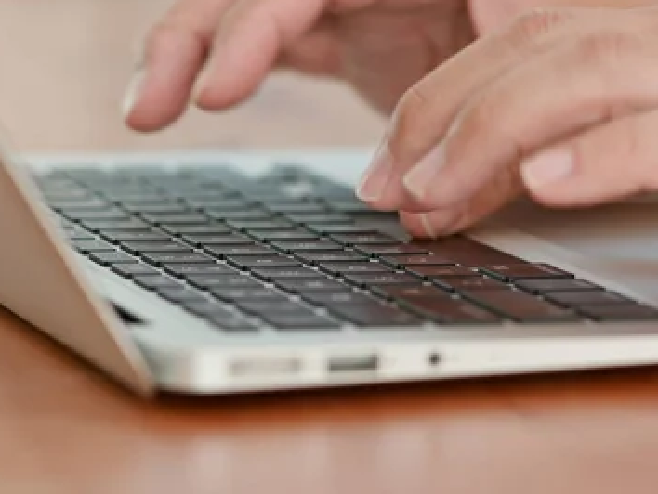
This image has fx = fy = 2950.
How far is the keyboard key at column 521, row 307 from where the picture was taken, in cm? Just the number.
72.6
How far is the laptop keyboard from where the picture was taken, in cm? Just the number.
79.3
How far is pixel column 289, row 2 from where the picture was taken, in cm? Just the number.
97.5
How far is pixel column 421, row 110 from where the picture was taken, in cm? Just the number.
79.1
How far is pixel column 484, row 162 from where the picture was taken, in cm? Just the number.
76.6
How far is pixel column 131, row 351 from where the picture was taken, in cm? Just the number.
67.2
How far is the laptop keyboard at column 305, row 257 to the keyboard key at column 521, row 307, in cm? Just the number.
8.7
